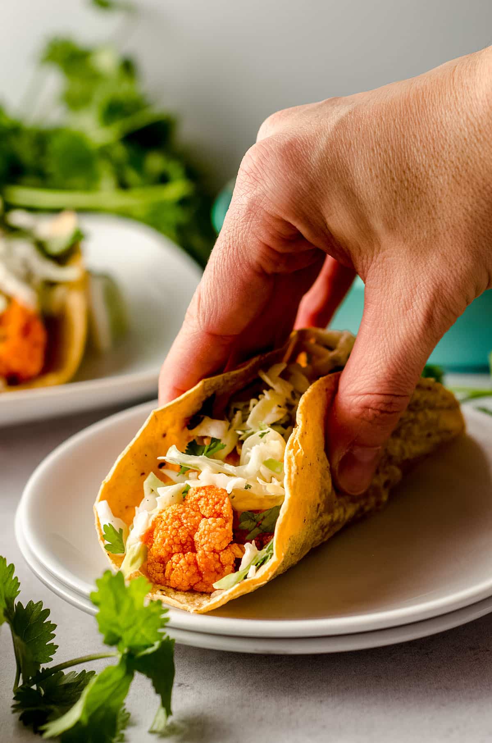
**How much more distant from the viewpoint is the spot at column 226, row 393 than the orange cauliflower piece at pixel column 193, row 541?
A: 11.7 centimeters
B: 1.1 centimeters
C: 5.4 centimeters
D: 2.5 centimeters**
C

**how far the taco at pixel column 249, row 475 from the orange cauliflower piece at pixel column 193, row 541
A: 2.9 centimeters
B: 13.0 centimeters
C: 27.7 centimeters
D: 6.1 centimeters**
A

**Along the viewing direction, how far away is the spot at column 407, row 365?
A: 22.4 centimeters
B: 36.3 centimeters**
B

